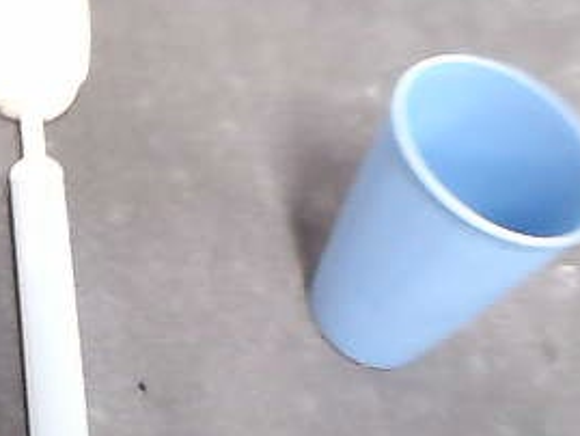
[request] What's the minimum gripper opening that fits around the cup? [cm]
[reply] 7.1 centimetres.
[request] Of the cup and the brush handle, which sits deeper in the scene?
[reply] The cup.
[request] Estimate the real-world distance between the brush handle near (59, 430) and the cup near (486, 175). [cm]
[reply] 19.0 centimetres.
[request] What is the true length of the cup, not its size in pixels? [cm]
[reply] 11.9 centimetres.
